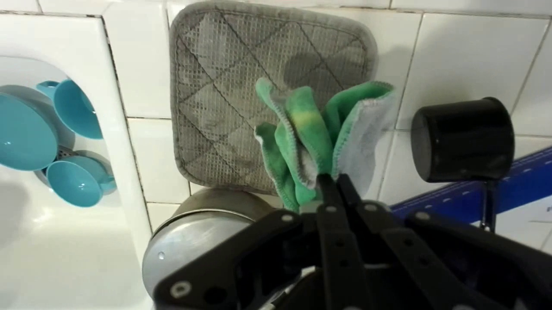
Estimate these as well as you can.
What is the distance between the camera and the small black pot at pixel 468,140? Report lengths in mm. 265 millimetres
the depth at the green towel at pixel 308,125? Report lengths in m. 0.170 metres
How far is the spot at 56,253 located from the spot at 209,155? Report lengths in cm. 49.3 centimetres
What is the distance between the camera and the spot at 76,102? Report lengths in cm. 48.8 centimetres
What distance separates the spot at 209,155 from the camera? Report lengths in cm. 34.9 centimetres
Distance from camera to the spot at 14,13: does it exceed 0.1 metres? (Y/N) Y
